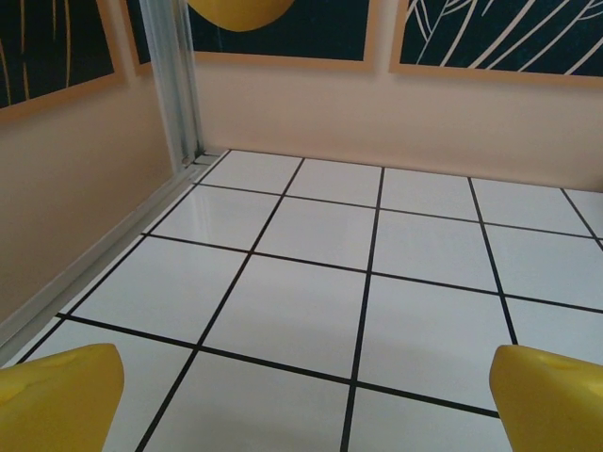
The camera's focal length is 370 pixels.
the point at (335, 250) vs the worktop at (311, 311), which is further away The point at (335, 250), I'd say.
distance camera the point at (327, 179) Estimated at 42.8 centimetres.
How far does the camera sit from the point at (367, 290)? Looks like 28.2 centimetres.
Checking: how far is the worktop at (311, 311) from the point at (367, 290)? roughly 4.8 centimetres
